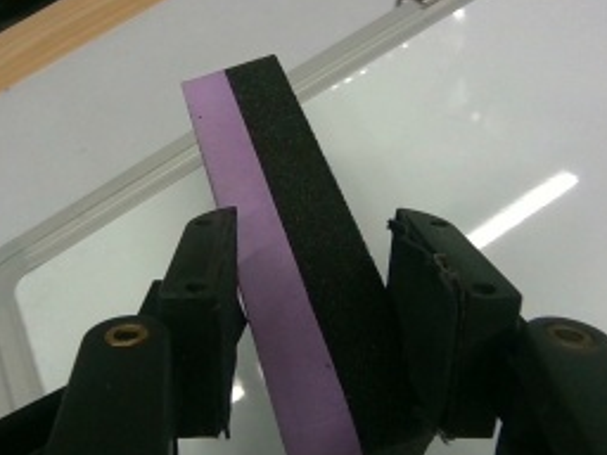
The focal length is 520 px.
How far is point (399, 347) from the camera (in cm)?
8.6
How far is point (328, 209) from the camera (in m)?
0.097
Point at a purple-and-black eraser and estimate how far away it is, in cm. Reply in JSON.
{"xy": [356, 434], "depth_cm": 7.8}
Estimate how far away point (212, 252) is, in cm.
8.1
